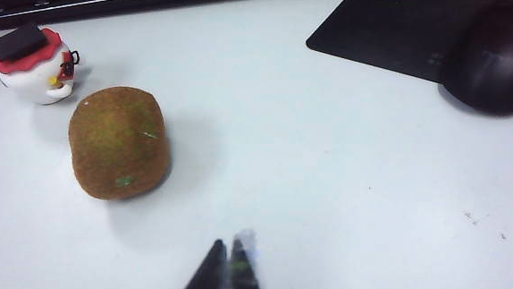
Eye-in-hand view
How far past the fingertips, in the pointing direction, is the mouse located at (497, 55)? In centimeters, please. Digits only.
16
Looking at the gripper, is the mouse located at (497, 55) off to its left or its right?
right
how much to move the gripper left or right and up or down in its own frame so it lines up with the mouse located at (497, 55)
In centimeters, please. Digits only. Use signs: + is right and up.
(15, -3)
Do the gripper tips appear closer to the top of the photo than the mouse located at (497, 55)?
no
